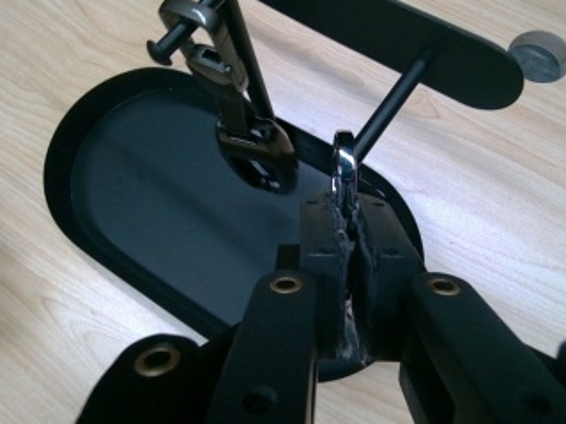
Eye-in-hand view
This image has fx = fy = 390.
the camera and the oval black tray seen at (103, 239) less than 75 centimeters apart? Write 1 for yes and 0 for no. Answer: 1
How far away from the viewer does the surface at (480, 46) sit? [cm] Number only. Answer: 9.1
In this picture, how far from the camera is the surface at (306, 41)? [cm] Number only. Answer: 33.1
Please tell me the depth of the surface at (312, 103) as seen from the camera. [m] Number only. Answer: 0.314
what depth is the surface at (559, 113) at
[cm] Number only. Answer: 28.1
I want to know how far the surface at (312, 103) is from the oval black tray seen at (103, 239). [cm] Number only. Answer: 19.7
